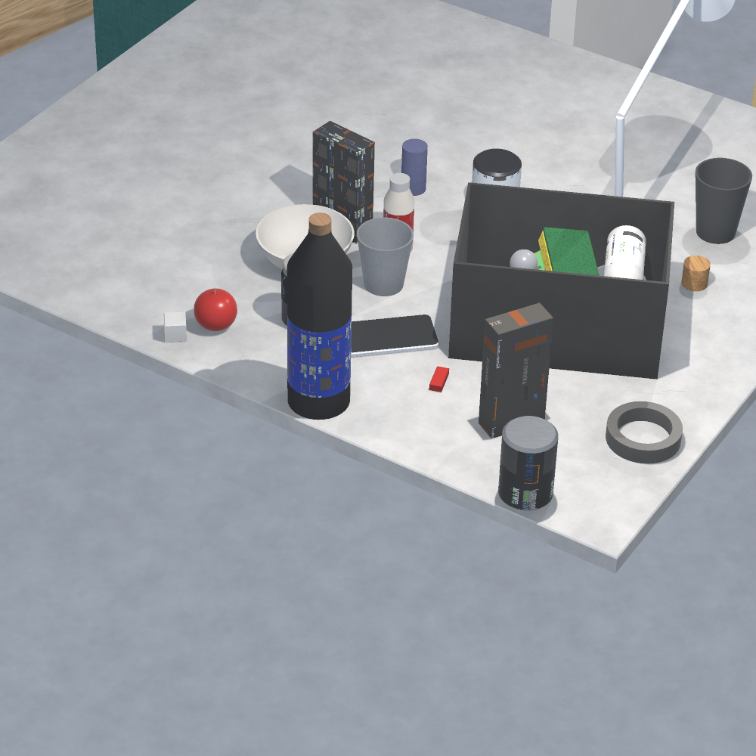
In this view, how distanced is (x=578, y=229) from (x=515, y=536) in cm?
99.8

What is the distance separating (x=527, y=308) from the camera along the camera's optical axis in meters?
3.216

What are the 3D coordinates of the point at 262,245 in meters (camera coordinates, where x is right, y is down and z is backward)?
(-0.171, -0.197, -3.537)

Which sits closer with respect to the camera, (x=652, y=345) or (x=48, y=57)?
(x=652, y=345)

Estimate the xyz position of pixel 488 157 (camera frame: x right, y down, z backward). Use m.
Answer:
(0.169, -0.335, -3.627)

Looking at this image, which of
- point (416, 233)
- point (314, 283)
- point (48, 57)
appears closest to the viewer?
point (314, 283)

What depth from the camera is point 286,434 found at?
455.7 cm

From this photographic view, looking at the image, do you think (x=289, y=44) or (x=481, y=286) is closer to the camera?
(x=481, y=286)

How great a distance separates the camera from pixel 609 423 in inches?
129.26

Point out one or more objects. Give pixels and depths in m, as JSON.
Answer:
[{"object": "cup", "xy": [720, 198], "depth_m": 3.588}, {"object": "can", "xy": [528, 463], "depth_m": 3.119}]

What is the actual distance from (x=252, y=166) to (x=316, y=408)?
2.060ft

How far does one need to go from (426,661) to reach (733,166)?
1.041 m

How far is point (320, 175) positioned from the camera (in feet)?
11.834

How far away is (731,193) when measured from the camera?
3580mm

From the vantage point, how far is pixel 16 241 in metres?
3.621

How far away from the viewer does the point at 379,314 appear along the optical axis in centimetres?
350.0

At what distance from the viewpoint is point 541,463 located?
312.4 cm

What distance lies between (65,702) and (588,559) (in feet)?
4.013
